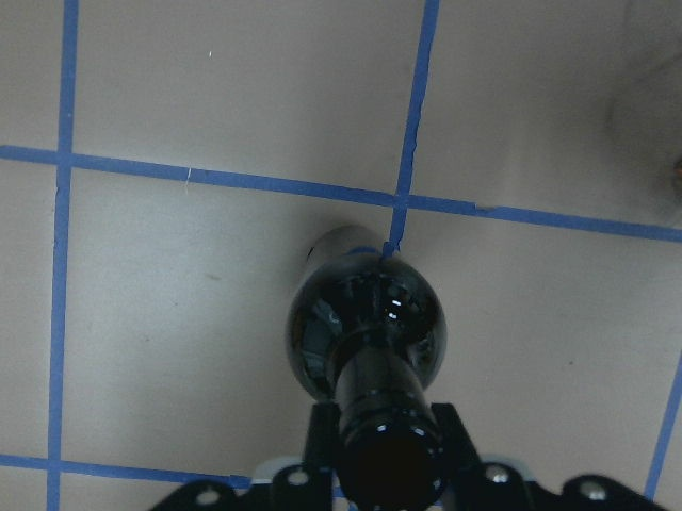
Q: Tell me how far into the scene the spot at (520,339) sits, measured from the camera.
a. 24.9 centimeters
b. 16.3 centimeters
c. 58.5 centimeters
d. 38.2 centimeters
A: d. 38.2 centimeters
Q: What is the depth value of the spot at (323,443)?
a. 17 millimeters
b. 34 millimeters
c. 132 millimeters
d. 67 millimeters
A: c. 132 millimeters
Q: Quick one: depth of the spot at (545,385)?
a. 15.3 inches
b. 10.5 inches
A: a. 15.3 inches
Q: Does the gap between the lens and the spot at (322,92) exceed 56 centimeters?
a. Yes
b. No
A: b. No
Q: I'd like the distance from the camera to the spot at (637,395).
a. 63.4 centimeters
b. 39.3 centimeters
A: b. 39.3 centimeters
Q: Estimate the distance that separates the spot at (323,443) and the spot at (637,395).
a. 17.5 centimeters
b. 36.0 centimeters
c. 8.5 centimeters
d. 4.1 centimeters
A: b. 36.0 centimeters
